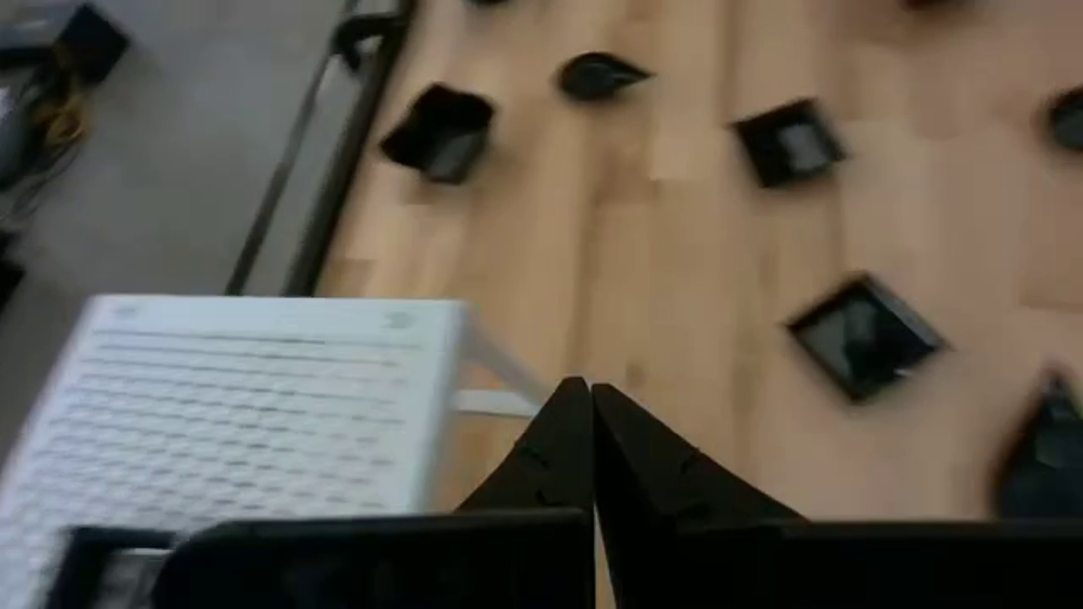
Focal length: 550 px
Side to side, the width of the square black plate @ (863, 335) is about 6.2cm.
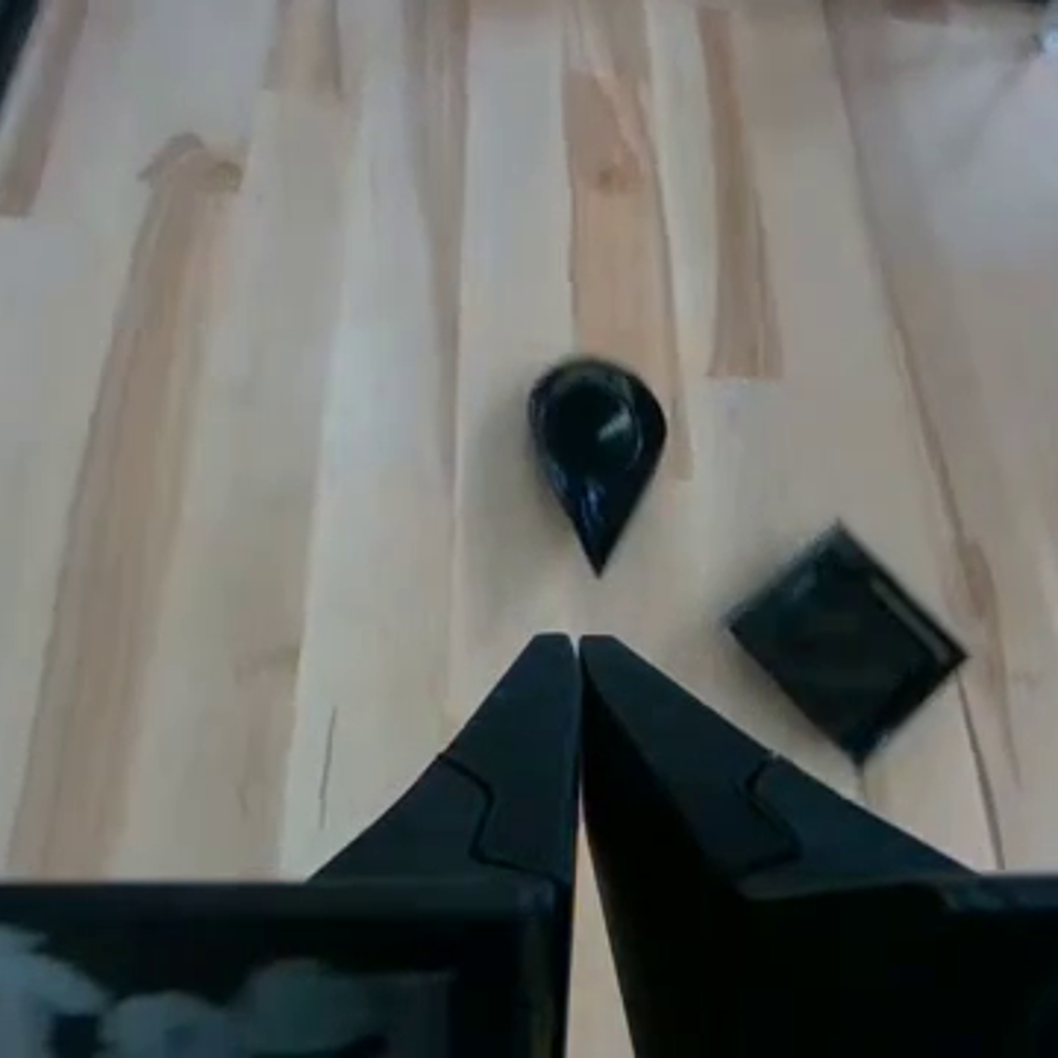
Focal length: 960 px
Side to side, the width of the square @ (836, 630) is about 6.0cm.
